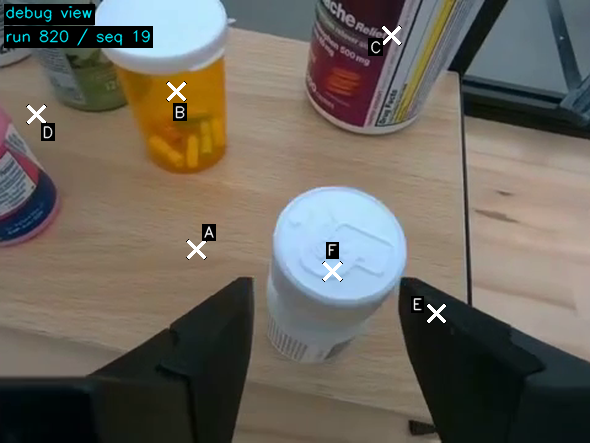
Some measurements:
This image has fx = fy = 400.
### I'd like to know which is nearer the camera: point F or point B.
point F

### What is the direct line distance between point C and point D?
17.1 cm

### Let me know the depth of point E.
8.4 cm

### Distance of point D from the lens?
19.5 cm

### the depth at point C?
15.5 cm

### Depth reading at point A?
16.7 cm

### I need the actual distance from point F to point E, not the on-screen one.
2.4 cm

